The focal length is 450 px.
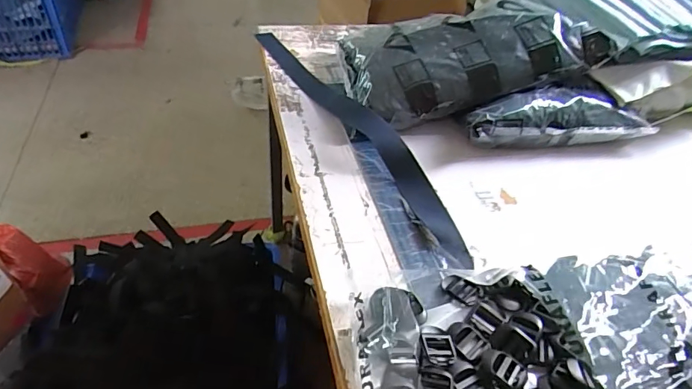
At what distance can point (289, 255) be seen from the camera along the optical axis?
3.379 ft

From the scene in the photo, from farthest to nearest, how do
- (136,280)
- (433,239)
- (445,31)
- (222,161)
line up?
(222,161)
(136,280)
(445,31)
(433,239)

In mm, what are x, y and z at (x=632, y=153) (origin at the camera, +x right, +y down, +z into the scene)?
(439, -62, 692)

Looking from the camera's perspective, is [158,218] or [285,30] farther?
[158,218]

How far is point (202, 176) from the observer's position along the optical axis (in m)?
1.617

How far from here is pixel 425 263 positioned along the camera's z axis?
0.485 metres

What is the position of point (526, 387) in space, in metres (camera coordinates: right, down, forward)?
(0.157, 0.167, 0.392)

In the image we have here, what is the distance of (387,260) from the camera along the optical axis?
1.598 feet

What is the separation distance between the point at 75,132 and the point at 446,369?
71.13 inches

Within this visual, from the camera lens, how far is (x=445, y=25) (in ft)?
2.249

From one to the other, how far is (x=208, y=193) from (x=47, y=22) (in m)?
1.164

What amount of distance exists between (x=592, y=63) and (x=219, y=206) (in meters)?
1.194

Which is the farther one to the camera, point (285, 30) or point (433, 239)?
point (285, 30)

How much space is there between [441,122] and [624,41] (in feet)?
0.881

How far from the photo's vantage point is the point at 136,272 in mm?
882

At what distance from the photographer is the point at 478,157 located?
642 mm

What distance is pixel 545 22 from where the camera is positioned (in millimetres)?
655

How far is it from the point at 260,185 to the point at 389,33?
39.07 inches

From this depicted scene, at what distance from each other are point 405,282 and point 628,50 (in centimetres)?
48.8

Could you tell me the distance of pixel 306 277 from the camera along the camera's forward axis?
1025 mm

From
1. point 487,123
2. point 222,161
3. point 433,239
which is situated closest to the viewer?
point 433,239

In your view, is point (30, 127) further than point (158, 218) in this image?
Yes

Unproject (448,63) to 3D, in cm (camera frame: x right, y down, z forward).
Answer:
(14.6, -18.7, 64.4)
